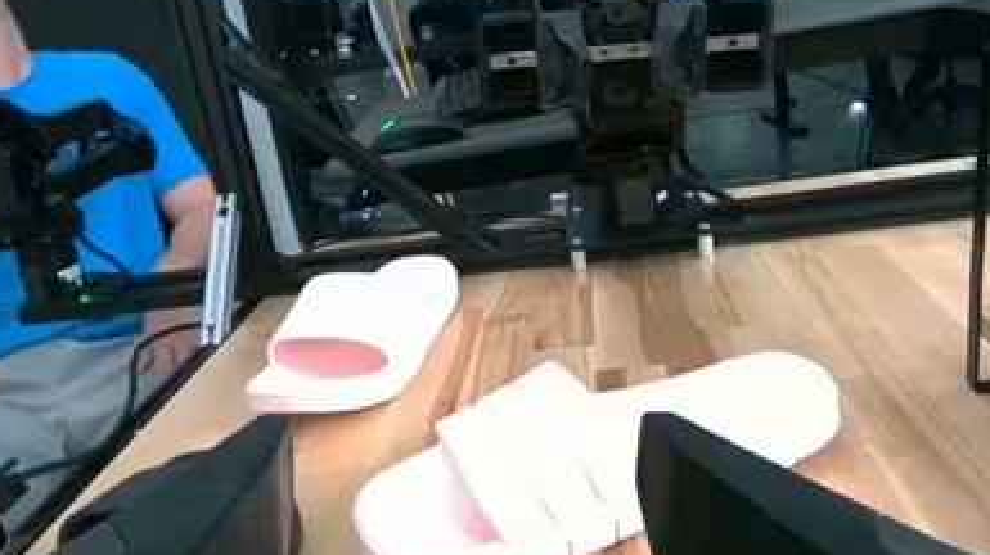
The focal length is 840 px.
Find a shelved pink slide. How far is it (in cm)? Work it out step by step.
Pixel: (510, 499)
Edge pixels: (550, 364), (628, 535)
Size in pixels = √((628 - 550)² + (535 - 364)²) = 188 px
Physical size ≈ 8.6 cm
Depth = focal length × physical size / size in pixels = 840 × 8.6 / 188 = 38.4 cm
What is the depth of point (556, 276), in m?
0.689
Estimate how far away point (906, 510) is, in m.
0.353
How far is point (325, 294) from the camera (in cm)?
60.1
